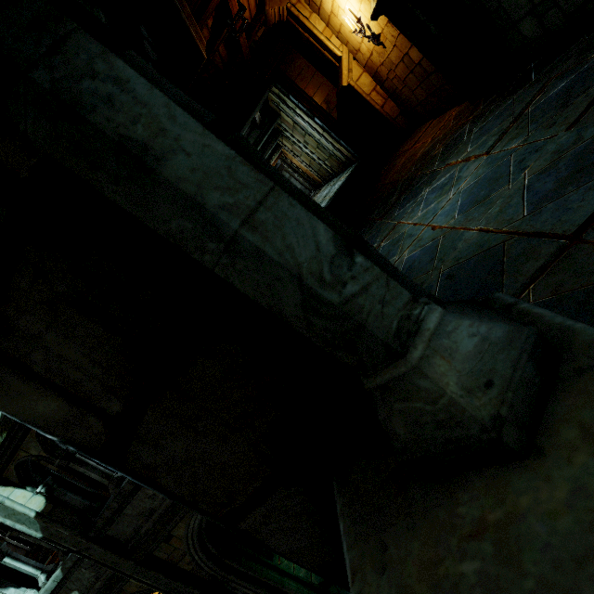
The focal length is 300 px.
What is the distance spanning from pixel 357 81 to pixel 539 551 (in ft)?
29.3

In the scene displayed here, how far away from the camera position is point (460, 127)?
4.80 metres

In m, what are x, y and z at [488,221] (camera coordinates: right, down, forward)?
(1.62, -0.64, 2.51)

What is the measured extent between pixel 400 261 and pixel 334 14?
6284 mm

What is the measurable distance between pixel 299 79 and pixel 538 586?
10628 mm

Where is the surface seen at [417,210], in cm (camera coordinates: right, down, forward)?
(169, -122, 417)

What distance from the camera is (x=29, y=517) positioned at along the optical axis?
5500mm

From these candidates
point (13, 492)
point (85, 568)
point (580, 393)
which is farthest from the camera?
point (85, 568)

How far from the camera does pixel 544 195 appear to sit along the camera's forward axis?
2.13m

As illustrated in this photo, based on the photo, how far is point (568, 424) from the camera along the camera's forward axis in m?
0.48

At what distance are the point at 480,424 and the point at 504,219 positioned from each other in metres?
2.43

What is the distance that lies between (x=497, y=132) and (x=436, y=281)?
2242 millimetres

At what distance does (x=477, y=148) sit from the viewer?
364 centimetres

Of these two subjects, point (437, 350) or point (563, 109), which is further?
point (563, 109)

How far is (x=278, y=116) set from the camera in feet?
40.2

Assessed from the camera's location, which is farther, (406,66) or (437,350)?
(406,66)

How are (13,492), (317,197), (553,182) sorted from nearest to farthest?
(553,182) < (13,492) < (317,197)

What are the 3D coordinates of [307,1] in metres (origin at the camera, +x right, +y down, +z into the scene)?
(0.24, -6.66, 6.69)

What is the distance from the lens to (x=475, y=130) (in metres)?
4.06

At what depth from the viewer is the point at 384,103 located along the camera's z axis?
24.3 ft

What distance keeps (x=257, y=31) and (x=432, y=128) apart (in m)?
4.86

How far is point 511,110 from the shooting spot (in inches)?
136

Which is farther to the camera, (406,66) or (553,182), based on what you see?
(406,66)
